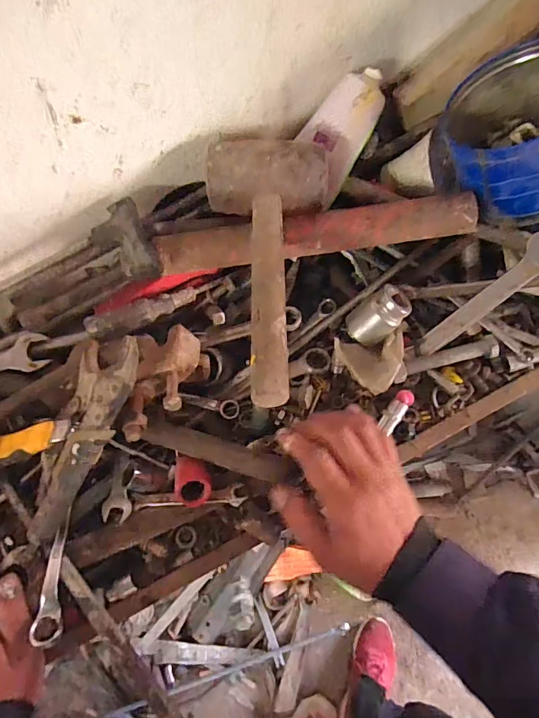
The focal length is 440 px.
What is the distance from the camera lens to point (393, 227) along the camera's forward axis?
43.1cm

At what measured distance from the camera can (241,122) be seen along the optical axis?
1.476 feet

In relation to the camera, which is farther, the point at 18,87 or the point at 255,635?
the point at 255,635

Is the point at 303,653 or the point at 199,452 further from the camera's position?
the point at 303,653

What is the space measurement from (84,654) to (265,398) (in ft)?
4.421

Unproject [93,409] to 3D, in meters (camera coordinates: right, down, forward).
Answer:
(-0.159, 0.046, 0.400)

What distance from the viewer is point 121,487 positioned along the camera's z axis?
1.436ft

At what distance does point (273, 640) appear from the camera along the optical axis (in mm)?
1229

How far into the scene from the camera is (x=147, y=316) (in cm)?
46.7

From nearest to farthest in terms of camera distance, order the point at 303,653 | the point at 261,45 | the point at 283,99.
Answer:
the point at 261,45
the point at 283,99
the point at 303,653

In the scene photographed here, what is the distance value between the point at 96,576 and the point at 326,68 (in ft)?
1.776

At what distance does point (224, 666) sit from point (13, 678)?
40.99 inches

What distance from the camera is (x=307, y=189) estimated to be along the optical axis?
0.431 metres

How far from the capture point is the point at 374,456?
382 millimetres

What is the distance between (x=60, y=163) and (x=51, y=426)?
238 millimetres

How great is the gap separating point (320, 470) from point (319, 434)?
0.032m

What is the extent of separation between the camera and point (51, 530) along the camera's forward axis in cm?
40.3

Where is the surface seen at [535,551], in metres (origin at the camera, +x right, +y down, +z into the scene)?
(0.764, 0.554, 1.273)

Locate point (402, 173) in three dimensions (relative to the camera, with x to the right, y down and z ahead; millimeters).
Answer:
(147, -206, 490)

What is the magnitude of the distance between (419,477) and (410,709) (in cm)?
63.9

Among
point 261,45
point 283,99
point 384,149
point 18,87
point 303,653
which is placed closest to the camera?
point 18,87

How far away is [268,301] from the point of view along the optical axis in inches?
13.86

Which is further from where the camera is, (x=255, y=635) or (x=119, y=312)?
(x=255, y=635)
